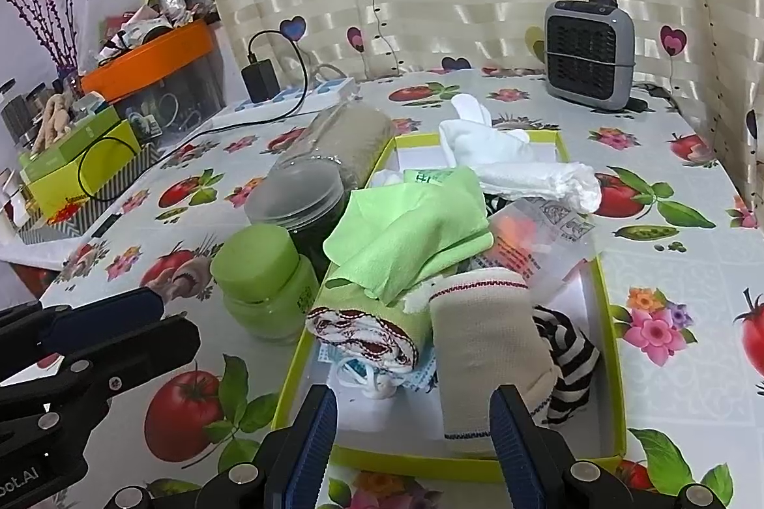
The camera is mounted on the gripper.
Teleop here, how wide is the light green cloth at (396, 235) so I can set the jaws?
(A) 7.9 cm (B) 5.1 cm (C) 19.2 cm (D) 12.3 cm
(A) 7.9 cm
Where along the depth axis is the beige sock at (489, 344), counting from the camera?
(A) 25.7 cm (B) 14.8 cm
(B) 14.8 cm
